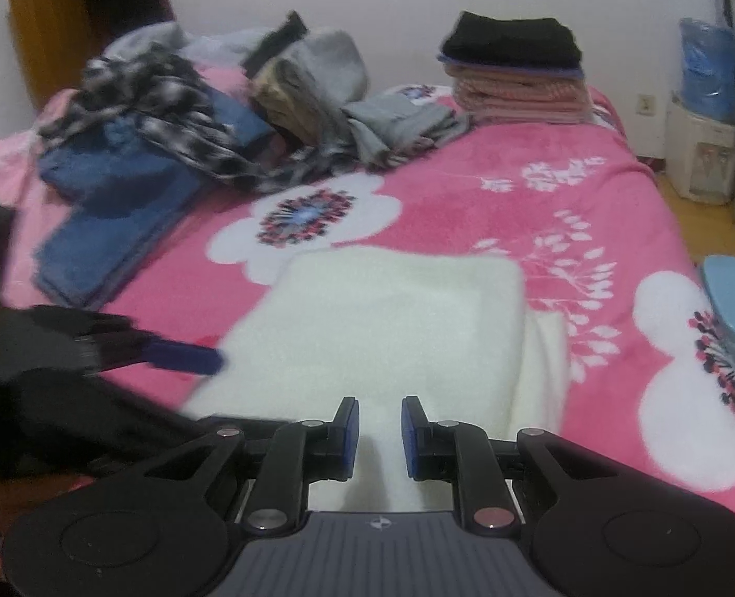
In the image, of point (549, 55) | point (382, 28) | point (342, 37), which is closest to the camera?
point (549, 55)

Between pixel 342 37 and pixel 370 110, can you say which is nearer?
pixel 370 110

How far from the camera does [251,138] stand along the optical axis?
0.583 meters

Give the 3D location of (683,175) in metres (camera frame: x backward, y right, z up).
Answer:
(-1.138, 1.289, 0.525)

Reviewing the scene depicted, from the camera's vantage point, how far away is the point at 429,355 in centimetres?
20.1

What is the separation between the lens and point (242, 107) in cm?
59.4

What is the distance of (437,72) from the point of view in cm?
145.0

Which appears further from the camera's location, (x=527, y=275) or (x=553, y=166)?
(x=553, y=166)

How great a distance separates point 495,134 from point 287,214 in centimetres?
34.2

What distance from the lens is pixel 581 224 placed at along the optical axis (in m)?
0.332

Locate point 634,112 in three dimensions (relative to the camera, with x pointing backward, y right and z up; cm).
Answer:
(-123.1, 113.5, 81.8)

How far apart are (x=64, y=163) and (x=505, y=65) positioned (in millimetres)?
728

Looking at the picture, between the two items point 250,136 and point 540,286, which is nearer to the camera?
point 540,286

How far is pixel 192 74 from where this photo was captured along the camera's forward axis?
0.542 metres

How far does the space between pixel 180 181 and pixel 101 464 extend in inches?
20.29

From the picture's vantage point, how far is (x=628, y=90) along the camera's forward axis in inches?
46.43

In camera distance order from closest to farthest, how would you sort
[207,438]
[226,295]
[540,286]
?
[207,438] < [540,286] < [226,295]

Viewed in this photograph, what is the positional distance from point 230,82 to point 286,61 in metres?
0.159

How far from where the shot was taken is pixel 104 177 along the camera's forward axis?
45.5 centimetres

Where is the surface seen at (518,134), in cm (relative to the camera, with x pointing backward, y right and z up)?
(-52.8, 23.0, 25.5)

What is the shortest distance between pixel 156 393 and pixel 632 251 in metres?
0.451

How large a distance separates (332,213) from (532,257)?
9.93 inches

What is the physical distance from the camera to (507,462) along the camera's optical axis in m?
0.081
